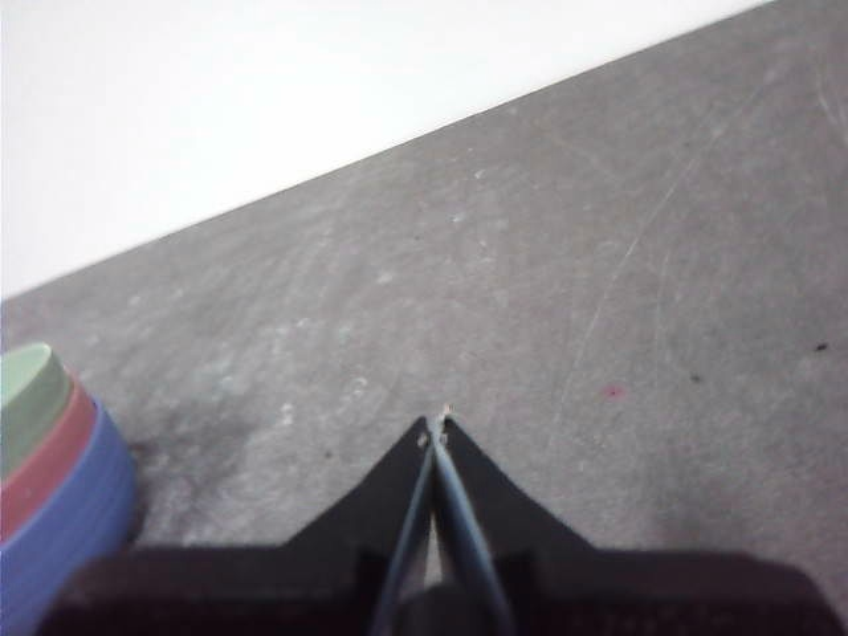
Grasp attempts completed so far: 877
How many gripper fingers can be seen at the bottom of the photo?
Two gripper fingers can be seen.

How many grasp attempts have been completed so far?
877 grasp attempts

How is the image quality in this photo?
The picture is soft and grainy, and the white area at the top is very bright.

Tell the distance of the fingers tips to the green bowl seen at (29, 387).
~24 centimetres.

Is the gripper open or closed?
Closed, or very nearly so

